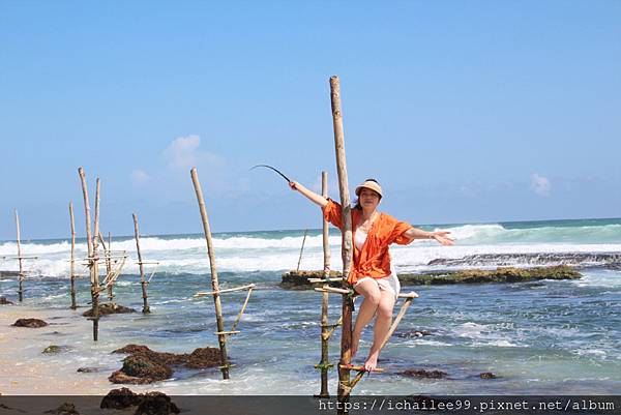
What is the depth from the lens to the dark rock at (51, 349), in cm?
1373.4
